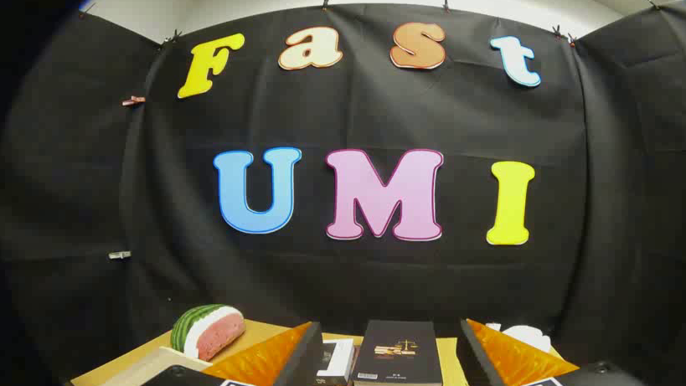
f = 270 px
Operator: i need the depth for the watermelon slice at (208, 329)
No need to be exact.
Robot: 58 cm.
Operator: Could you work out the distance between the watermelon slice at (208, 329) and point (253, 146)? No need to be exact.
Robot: 70 cm.
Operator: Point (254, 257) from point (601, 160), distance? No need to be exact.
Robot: 143 cm.
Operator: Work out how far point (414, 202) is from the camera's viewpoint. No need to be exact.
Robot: 86 cm.
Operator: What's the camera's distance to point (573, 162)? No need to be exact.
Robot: 79 cm.
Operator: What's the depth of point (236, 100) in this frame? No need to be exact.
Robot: 98 cm.
